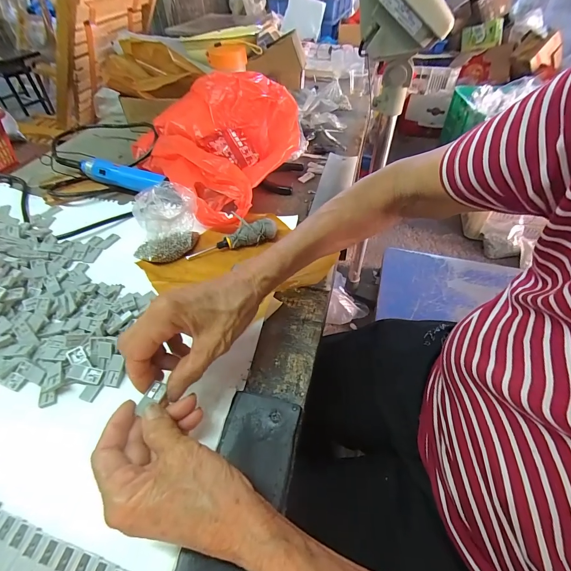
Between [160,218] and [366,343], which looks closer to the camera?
[160,218]

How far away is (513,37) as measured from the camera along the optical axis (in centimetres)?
202.0

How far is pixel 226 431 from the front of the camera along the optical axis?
0.26 metres

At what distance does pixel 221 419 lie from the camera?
0.867 feet

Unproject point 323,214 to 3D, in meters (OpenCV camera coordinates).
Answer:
(0.036, -0.067, 0.300)

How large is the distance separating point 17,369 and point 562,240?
18.47 inches

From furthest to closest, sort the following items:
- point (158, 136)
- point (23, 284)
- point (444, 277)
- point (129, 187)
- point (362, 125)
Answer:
point (444, 277) → point (362, 125) → point (158, 136) → point (129, 187) → point (23, 284)

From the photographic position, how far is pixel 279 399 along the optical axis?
0.923ft

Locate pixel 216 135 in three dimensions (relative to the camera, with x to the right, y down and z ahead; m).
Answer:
(-0.121, -0.264, 0.557)

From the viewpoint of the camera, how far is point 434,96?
2.11 m

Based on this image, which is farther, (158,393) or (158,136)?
(158,136)

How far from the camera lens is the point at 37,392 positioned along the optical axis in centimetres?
29.2

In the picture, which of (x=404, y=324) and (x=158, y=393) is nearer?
(x=158, y=393)

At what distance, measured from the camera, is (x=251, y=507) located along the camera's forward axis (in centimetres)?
17.9

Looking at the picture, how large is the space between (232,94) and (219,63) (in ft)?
0.47

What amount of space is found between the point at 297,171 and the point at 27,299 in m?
0.43

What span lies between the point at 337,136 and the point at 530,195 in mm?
507

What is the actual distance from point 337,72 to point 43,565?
90.5cm

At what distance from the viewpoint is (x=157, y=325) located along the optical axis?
22.4 cm

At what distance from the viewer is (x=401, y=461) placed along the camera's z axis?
0.34 m

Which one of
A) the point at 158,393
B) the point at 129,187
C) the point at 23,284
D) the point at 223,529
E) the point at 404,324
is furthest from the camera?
the point at 129,187

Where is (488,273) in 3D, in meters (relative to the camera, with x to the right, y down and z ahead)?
(0.737, -0.044, 1.152)

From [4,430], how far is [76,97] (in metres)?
1.38
